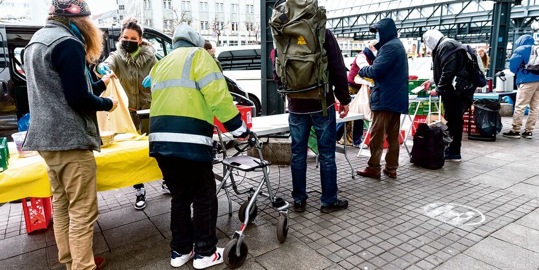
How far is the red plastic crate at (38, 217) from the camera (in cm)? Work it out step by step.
Edges: (31, 197), (31, 233)
Physical size ~ 34.1 cm
Size in the image = 233 - 197 = 36 px
Focal length ~ 360 px
Distance from the camera = focal length * physical size / size in the image = 360 * 34.1 / 36 = 341.0 cm
